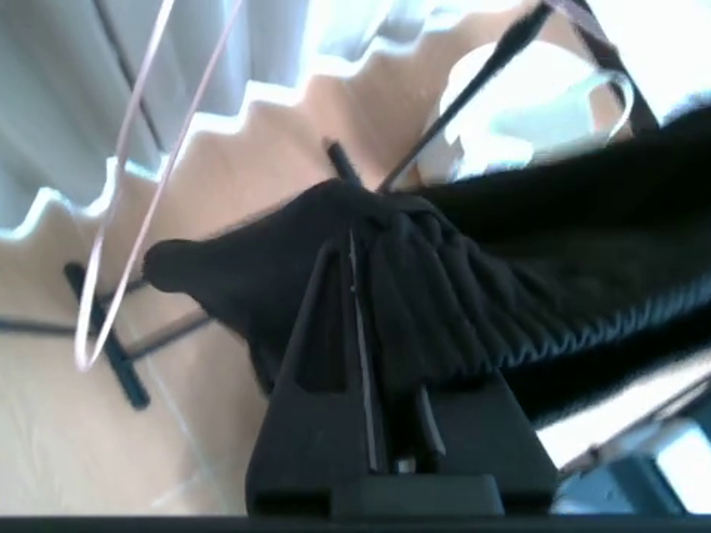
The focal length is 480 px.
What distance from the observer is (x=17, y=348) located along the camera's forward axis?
1.144m

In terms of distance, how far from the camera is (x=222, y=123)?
4.394ft

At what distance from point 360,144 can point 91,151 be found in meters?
0.709

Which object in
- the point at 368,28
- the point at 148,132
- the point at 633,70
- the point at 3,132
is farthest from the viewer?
the point at 633,70

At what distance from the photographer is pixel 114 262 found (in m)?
1.218

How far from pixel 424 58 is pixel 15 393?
145.2cm

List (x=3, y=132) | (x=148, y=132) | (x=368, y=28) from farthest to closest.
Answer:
(x=368, y=28), (x=148, y=132), (x=3, y=132)

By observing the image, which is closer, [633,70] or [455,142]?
[455,142]

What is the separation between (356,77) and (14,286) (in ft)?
3.559

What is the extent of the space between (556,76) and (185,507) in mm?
1424

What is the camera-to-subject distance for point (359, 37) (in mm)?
1318

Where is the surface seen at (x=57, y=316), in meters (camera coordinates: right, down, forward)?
(-0.738, 0.122, 1.169)

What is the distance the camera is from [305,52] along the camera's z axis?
1248 millimetres

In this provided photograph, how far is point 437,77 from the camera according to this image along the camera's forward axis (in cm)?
151.7

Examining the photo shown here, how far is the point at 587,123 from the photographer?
49.74 inches

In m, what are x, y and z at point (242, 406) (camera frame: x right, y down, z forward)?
(-0.290, 0.354, 1.228)

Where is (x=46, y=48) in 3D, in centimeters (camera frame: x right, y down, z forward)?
(-51.1, -36.2, 78.0)

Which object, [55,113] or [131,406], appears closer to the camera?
[55,113]

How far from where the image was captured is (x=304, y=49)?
1211 mm

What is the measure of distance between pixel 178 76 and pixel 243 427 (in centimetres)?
84.7

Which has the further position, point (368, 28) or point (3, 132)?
point (368, 28)

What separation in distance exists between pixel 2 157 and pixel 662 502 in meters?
1.214

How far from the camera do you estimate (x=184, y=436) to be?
3.895 feet
